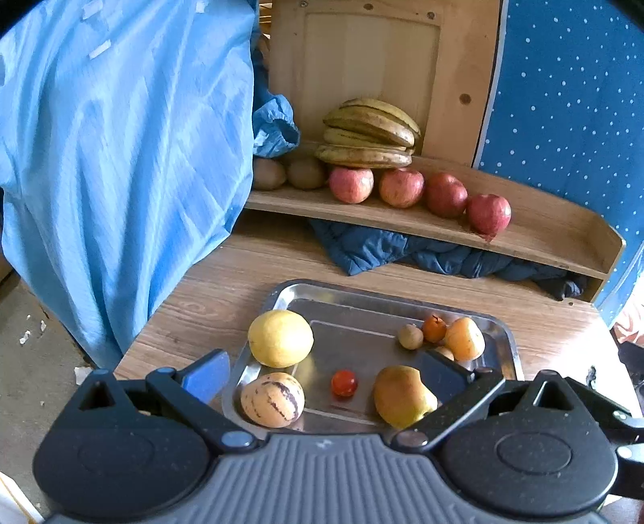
Prompt: Based on this photo, what's the distance between the surface at x=479, y=197 and the counter at x=209, y=298, in m? Answer in a sentence.
Response: The real-world distance between the surface at x=479, y=197 and the counter at x=209, y=298 is approximately 0.390 meters.

Prompt: For this image, determine the depth of the counter at x=209, y=298. Answer in m. Answer in a sentence.
Response: The distance from the camera to the counter at x=209, y=298 is 0.341 meters.

Prompt: Depth reading at the wooden shelf at x=556, y=234, in m? Answer in a sentence.
Response: The wooden shelf at x=556, y=234 sits 0.417 meters from the camera.

Prompt: Let me know the depth of the surface at x=127, y=353. Answer in m. Answer in a sentence.
Response: The depth of the surface at x=127, y=353 is 0.264 meters.

Prompt: does the surface at x=496, y=346 exceed 0.15 meters in distance from the camera
Answer yes or no.
Response: yes

